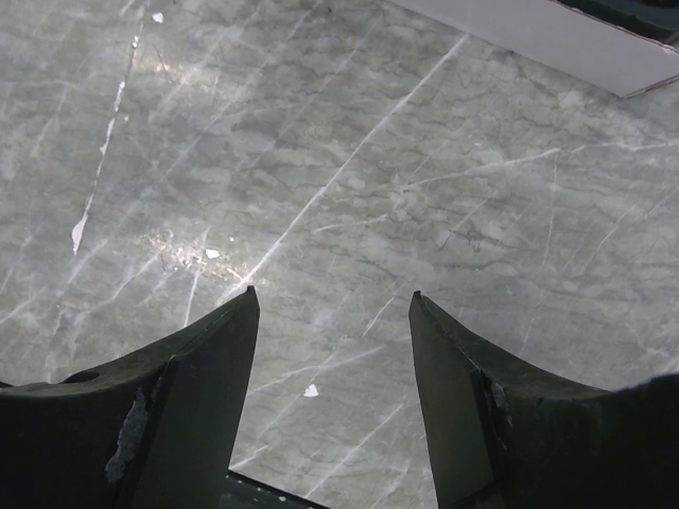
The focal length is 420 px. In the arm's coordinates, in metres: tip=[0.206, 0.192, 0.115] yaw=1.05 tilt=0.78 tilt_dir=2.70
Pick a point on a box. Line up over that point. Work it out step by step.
Box: at (553, 34)
Going straight down, the gripper lands at: (354, 265)
Gap right in the image ≈ 0.102 m
Gap up in the image ≈ 0.120 m
Image right, in the arm's axes = (cos(yaw), sin(yaw)) = (cos(1.05), sin(1.05)) = (0.498, 0.867)
Image up, in the arm's axes = (-sin(yaw), cos(yaw)) = (-0.867, 0.498)
Move = gap right × image right + gap up × image up = 0.102 × (0.498, 0.867) + 0.120 × (-0.867, 0.498) = (-0.053, 0.148) m
New position = tip + move = (0.206, 0.192) + (-0.053, 0.148) = (0.153, 0.340) m
Length of the move = √((-0.053)² + 0.148²) = 0.157 m
Lined up to begin with (within 0.02 m)? 0.157 ≥ 0.02, so no
